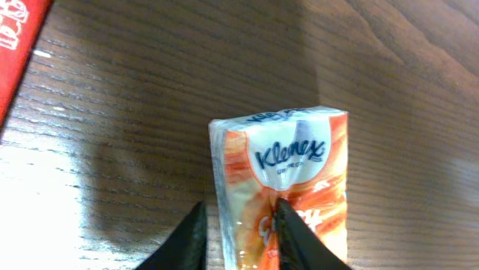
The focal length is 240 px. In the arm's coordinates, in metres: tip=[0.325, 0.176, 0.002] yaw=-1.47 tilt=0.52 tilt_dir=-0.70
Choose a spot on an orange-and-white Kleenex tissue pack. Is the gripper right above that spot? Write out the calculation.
Orange-and-white Kleenex tissue pack: pixel (288, 176)
Going straight down, the gripper lands at: (236, 223)
Error right in the picture: about 0.016 m
Error up in the picture: about 0.019 m
Picture right, in the arm's axes = (cos(yaw), sin(yaw)) = (cos(-1.47), sin(-1.47)) = (0.101, -0.995)
Picture up, in the arm's axes = (-sin(yaw), cos(yaw)) = (0.995, 0.101)
Move = error right * picture right + error up * picture up = 0.016 * (0.101, -0.995) + 0.019 * (0.995, 0.101) = (0.021, -0.014) m
New position = tip + move = (0.325, 0.176) + (0.021, -0.014) = (0.346, 0.162) m
Distance to move = sqrt(0.021^2 + (-0.014)^2) = 0.025 m
Lined up (within 0.02 m)? 0.025 >= 0.02, so no
